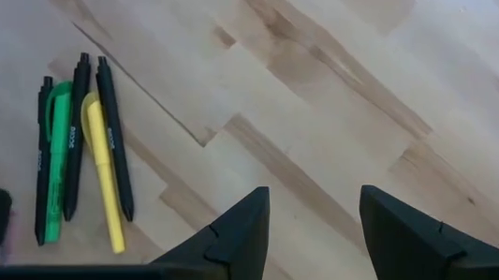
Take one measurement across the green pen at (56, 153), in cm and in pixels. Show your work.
Real size ≈ 13.5 cm
Opposite edges: (53, 242), (59, 84)
Apparent size = sqrt((59 - 53)^2 + (242 - 84)^2) = 158 px
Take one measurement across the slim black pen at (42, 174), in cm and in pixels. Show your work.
Real size ≈ 14.4 cm
Opposite edges: (40, 244), (45, 77)
Apparent size = sqrt((45 - 40)^2 + (244 - 77)^2) = 167 px
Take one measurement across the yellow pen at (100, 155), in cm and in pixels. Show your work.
Real size ≈ 13.5 cm
Opposite edges: (87, 95), (122, 251)
Apparent size = sqrt((122 - 87)^2 + (251 - 95)^2) = 160 px
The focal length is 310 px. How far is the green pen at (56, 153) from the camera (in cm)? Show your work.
Depth = focal length * real size / apparent size = 310 * 13.5 / 158 = 26.5 cm
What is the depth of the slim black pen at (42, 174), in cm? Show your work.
Depth = focal length * real size / apparent size = 310 * 14.4 / 167 = 26.7 cm
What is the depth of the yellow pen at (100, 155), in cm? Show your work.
Depth = focal length * real size / apparent size = 310 * 13.5 / 160 = 26.2 cm
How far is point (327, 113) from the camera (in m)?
0.261
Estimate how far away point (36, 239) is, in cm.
25.6
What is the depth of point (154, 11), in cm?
27.2
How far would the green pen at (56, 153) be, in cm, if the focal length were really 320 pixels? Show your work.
Depth = focal length * real size / apparent size = 320 * 13.5 / 158 = 27.3 cm
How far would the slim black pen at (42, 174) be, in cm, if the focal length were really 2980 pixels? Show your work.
Depth = focal length * real size / apparent size = 2980 * 14.4 / 167 = 257.0 cm
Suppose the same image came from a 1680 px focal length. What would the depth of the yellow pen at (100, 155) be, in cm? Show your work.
Depth = focal length * real size / apparent size = 1680 * 13.5 / 160 = 141.8 cm
